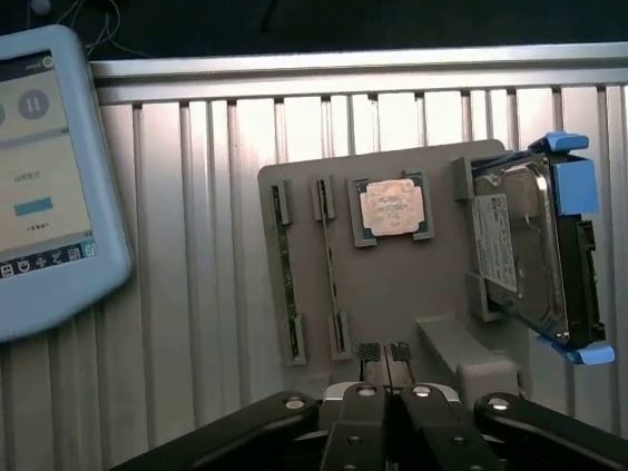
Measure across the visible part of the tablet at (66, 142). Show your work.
Actual span ≈ 22.3 cm
Edge pixels: (66, 28), (66, 320)
Span in the image = 320 - 28 = 292 px
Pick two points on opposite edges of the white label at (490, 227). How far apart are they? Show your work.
Actual span ≈ 6.3 cm
Edge pixels: (487, 195), (498, 286)
Span in the image = √((498 - 487)² + (286 - 195)²) = 92 px
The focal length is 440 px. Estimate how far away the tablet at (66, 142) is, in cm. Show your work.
Distance = focal length × actual span / span in the image = 440 × 22.3 / 292 = 33.6 cm
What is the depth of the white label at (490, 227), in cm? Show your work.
Distance = focal length × actual span / span in the image = 440 × 6.3 / 92 = 30.1 cm
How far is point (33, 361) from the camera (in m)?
0.362
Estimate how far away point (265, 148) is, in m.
0.371
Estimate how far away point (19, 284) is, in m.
0.328
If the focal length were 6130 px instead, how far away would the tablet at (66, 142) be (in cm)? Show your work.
Distance = focal length × actual span / span in the image = 6130 × 22.3 / 292 = 468.1 cm
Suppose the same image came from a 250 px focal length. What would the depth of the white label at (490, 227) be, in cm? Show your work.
Distance = focal length × actual span / span in the image = 250 × 6.3 / 92 = 17.1 cm
